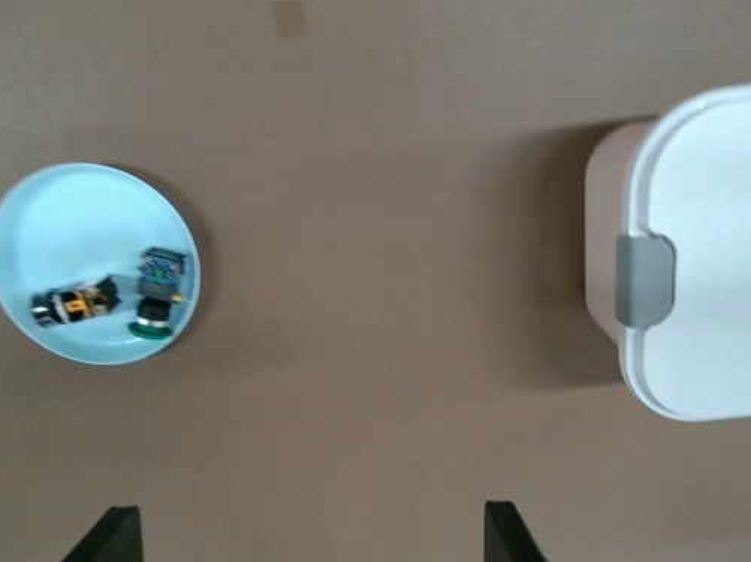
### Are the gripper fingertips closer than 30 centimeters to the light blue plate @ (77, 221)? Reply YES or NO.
NO

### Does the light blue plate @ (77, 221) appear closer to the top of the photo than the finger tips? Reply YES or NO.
YES

